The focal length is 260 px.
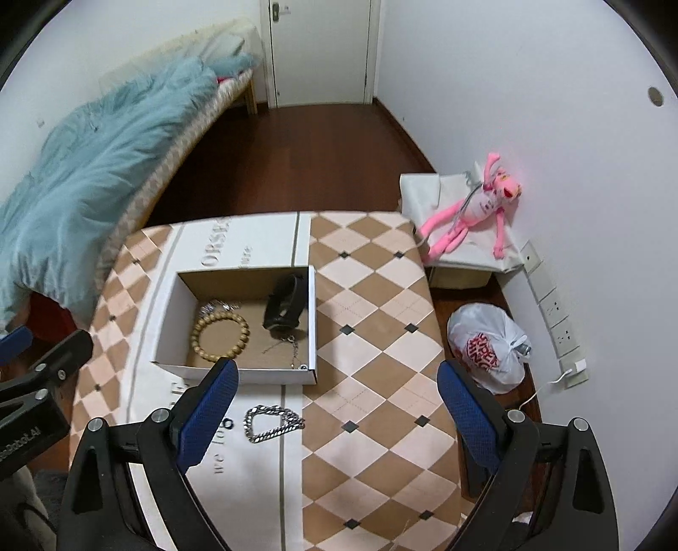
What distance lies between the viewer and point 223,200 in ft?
3.81

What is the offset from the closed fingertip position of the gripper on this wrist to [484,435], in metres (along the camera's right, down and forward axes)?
(0.047, 0.011, -0.064)

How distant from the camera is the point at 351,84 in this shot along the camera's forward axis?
1.79 metres

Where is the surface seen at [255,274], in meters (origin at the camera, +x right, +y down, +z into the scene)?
(-0.097, -0.016, 0.301)

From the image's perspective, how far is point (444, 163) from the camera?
3.550 ft

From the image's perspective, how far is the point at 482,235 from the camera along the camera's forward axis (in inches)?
30.35

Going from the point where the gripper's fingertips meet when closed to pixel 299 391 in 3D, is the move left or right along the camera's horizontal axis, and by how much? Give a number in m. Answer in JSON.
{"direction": "left", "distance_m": 0.045}

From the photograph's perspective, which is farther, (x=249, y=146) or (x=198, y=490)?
(x=249, y=146)

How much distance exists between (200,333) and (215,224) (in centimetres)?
21.5

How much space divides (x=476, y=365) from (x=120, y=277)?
84.7 cm

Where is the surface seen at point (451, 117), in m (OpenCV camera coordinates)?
(0.511, -0.761, 0.899)

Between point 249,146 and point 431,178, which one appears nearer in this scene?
point 431,178

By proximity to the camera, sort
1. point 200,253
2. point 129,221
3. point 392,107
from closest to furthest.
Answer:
point 200,253
point 129,221
point 392,107

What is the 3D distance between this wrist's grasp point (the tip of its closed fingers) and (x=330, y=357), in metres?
0.19

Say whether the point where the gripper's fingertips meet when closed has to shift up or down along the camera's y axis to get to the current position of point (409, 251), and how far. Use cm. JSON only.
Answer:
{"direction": "up", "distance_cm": 9.4}

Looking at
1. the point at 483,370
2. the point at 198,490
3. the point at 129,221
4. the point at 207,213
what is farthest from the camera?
the point at 207,213

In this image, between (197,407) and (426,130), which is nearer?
(197,407)

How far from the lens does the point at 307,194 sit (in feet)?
3.88

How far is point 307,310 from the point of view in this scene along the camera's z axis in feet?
1.12

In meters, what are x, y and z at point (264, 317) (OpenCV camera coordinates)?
(-0.091, 0.037, 0.318)

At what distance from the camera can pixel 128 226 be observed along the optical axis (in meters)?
0.48

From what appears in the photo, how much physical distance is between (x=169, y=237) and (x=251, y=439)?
15.09 inches

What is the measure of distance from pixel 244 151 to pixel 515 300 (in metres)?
1.65

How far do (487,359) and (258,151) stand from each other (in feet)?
5.26

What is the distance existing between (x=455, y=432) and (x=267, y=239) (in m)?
0.39

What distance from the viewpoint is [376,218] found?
44.1cm

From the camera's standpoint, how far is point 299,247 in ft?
1.32
